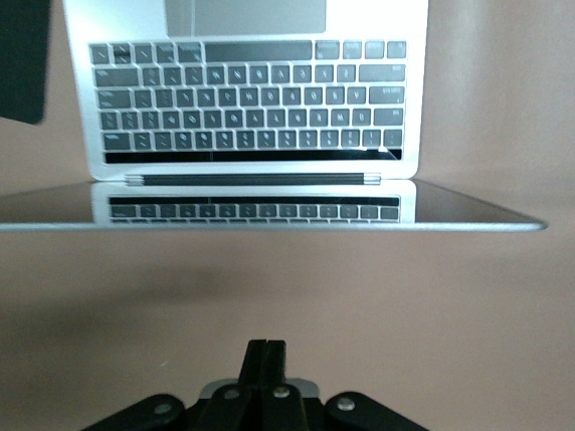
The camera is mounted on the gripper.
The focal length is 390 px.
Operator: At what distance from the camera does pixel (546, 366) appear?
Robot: The distance from the camera to pixel (546, 366) is 40.2 cm.
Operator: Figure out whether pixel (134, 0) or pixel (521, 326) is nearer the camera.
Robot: Between pixel (521, 326) and pixel (134, 0), the one more in the foreground is pixel (134, 0).
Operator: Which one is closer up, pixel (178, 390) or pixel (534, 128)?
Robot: Between pixel (534, 128) and pixel (178, 390), the nearer to the camera turns out to be pixel (534, 128).
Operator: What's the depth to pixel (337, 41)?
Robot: Along the camera's viewing axis, pixel (337, 41) is 32.5 cm out.
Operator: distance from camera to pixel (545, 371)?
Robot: The depth of pixel (545, 371) is 40.4 cm.
